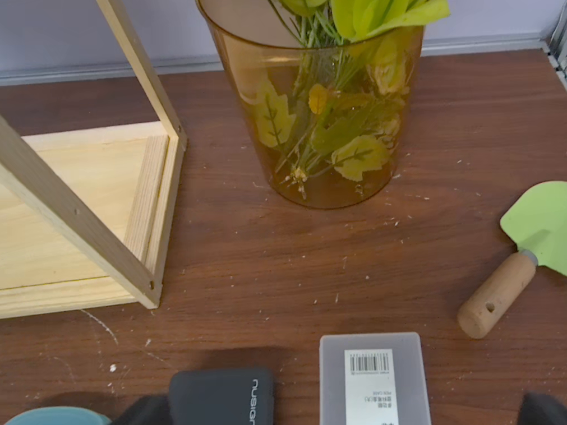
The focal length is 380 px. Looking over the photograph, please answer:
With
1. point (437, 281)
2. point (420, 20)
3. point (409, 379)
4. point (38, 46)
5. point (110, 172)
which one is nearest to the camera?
point (420, 20)

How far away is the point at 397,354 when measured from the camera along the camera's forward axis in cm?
25.8

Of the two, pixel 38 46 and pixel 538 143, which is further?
pixel 38 46

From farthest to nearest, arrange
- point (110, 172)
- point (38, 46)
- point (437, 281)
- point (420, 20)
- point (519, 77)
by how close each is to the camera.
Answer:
point (38, 46) → point (519, 77) → point (110, 172) → point (437, 281) → point (420, 20)

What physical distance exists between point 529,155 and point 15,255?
49.4cm

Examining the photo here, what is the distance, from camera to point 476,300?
0.866ft

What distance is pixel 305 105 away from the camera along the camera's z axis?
0.844 feet

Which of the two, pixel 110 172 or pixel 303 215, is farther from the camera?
pixel 110 172

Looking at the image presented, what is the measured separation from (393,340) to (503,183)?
0.20m

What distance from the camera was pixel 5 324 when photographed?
0.34 meters

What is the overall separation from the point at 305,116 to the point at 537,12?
39.0 centimetres

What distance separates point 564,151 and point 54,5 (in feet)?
1.95

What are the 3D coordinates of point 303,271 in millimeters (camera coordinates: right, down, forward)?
(20, 47, 329)

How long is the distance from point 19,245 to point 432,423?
1.198 ft

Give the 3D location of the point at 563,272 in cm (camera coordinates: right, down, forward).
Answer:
(23.1, 4.6, 28.7)

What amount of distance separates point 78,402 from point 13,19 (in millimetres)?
425

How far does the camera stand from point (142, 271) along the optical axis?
307mm

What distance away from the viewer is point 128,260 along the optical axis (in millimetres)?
289

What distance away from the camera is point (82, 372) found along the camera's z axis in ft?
1.02

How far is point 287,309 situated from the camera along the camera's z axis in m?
0.31

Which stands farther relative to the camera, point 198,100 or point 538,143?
point 198,100

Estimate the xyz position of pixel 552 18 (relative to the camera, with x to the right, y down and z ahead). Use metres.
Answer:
(0.346, -0.232, 0.442)

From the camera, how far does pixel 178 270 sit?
347mm
